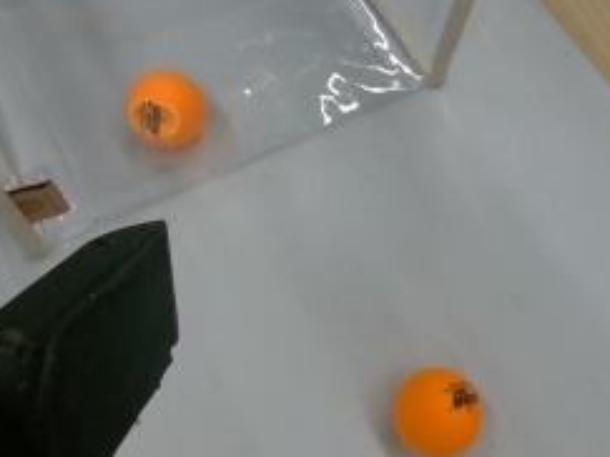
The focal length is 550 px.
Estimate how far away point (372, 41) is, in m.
0.347
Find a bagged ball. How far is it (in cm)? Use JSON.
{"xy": [166, 111], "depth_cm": 27.5}
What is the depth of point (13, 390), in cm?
5.5
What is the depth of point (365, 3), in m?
0.358
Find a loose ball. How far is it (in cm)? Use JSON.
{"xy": [438, 410], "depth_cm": 23.4}
